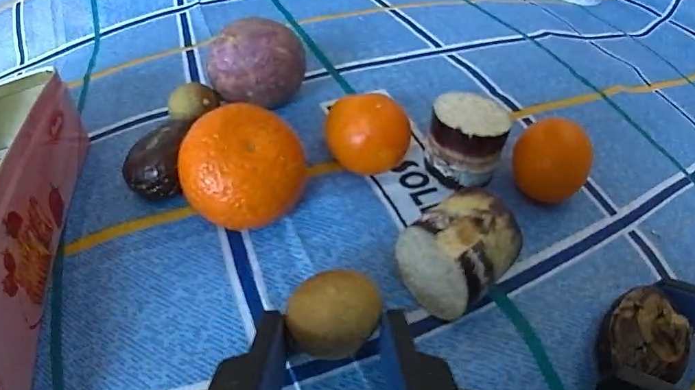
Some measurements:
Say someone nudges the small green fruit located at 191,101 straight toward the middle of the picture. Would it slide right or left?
right
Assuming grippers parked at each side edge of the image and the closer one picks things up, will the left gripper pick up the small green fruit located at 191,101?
yes
